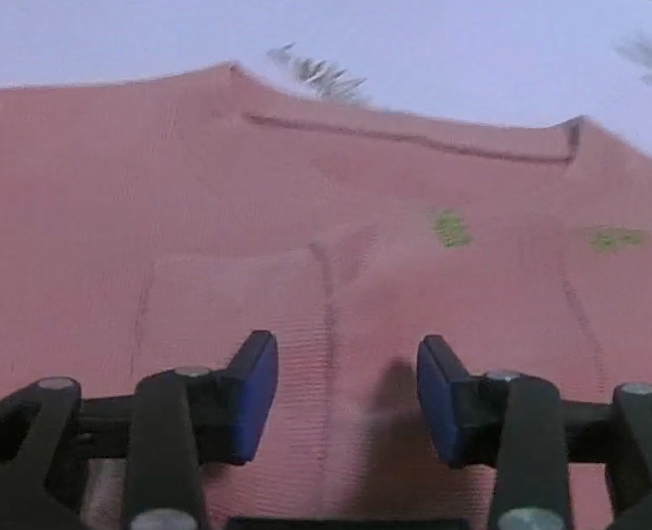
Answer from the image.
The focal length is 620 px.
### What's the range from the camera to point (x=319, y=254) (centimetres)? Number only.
20.6

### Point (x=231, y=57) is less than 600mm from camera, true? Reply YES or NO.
YES

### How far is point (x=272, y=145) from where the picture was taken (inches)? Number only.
9.4

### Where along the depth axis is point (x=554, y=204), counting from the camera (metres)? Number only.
0.245

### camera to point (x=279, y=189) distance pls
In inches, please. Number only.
8.8

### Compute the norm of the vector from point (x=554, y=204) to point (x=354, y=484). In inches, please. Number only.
5.9

